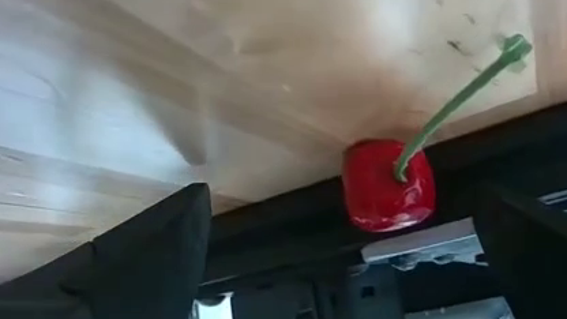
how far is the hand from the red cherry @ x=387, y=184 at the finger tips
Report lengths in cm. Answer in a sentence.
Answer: From the end effector fingertips to the red cherry @ x=387, y=184 it is 1.1 centimeters.
